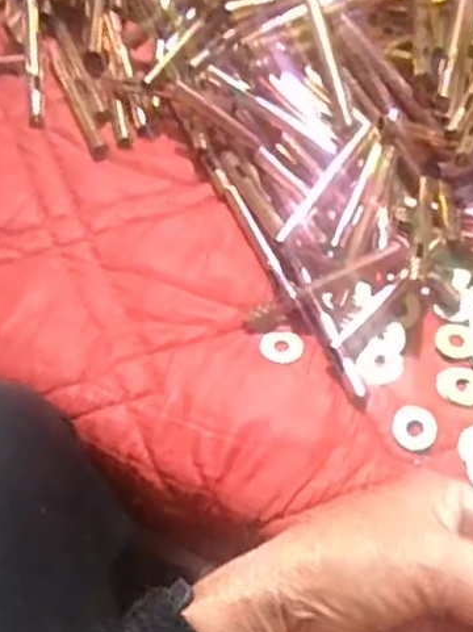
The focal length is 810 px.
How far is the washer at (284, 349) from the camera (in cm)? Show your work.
Endpoints: (259, 347), (304, 347)
Real size ≈ 2.3 cm
Apparent size = 304 − 259 = 45 px
Distance = focal length × real size ÷ apparent size = 810 × 2.3 ÷ 45 = 41.4 cm
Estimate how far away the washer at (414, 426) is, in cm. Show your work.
Endpoints: (415, 405), (415, 453)
Real size ≈ 2.3 cm
Apparent size = 453 − 405 = 48 px
Distance = focal length × real size ÷ apparent size = 810 × 2.3 ÷ 48 = 38.8 cm
